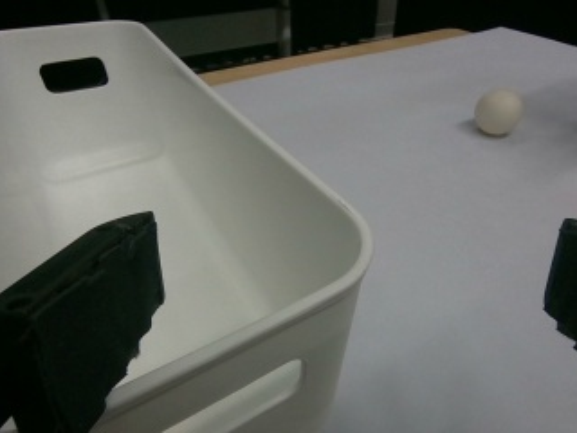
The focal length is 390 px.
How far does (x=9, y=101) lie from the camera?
0.263 m

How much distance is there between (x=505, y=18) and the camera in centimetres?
81.9

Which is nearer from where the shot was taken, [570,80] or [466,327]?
[466,327]

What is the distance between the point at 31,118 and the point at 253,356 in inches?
10.60

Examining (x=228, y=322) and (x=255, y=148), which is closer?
(x=255, y=148)

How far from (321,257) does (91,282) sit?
0.078m

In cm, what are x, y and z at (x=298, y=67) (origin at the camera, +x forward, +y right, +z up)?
(48.6, 1.3, 18.5)

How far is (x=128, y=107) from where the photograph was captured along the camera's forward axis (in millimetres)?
306

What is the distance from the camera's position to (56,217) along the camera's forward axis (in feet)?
0.844

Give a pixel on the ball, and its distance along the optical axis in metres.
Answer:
(500, 112), 0.323 metres

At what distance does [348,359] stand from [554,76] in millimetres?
482

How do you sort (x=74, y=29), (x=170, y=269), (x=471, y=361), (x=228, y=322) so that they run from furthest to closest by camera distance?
(x=74, y=29)
(x=170, y=269)
(x=228, y=322)
(x=471, y=361)

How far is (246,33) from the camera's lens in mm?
1141

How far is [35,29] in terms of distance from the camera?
0.260 m

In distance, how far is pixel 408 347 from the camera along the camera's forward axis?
18.3cm

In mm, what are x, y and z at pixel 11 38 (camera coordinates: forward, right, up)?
(255, -171, 110)

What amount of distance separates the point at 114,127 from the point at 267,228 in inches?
7.98

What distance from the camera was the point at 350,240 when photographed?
11.0 centimetres
